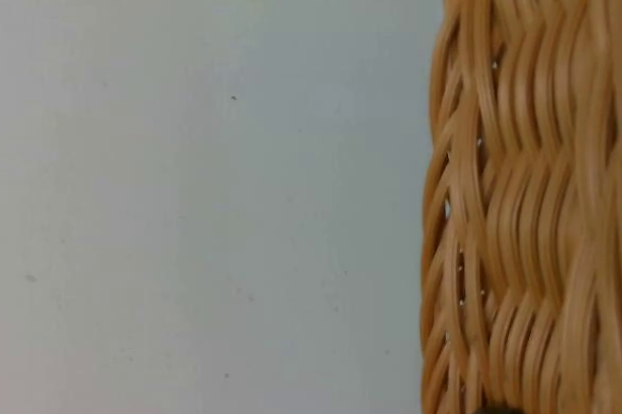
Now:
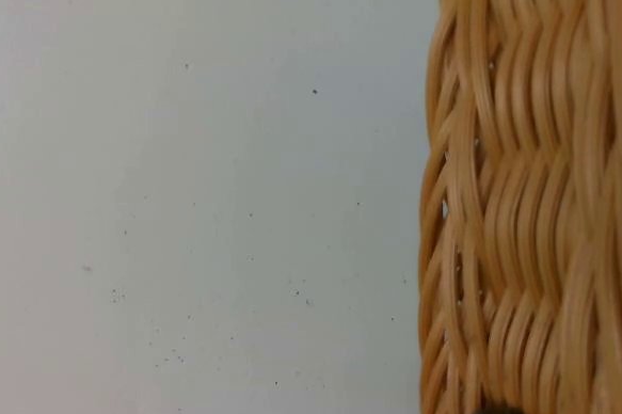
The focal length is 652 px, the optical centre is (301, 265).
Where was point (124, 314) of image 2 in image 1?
[68, 318]
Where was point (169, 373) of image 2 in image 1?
[117, 372]
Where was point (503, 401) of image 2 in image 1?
on the gripper
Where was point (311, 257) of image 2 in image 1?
[250, 254]
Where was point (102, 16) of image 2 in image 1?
[28, 44]
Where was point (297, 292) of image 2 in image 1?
[238, 288]
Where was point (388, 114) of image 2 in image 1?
[316, 114]
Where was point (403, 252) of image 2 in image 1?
[342, 243]
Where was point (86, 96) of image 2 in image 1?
[18, 118]
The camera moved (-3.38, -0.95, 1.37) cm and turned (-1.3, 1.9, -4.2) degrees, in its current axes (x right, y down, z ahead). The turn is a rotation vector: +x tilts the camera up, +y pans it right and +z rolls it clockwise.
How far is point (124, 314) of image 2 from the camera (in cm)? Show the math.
Same point in image 1: (68, 318)
Lens distortion: small
Corrected for the turn = (68, 318) rotated by (1.3, -1.9, 4.2) degrees = (41, 286)
Disparity in x = 41 - 124 = -83 px
Pixels from centre = 41 - 301 = -260 px
Depth = (focal length * move right - pixels from centre * move ahead) / disparity = (652 * (-3.38) - (-260) * 1.37) / (-83) = (-2203.76 - (-356.2)) / (-83) = -1847.56 / (-83) = 22.3 cm
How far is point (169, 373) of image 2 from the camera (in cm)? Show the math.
Same point in image 1: (117, 372)
Lens distortion: small
Corrected for the turn = (117, 372) rotated by (1.3, -1.9, 4.2) degrees = (87, 343)
Disparity in x = 87 - 169 = -82 px
Pixels from centre = 87 - 301 = -214 px
Depth = (focal length * move right - pixels from centre * move ahead) / disparity = (652 * (-3.38) - (-214) * 1.37) / (-82) = (-2203.76 - (-293.18)) / (-82) = -1910.58 / (-82) = 23.3 cm
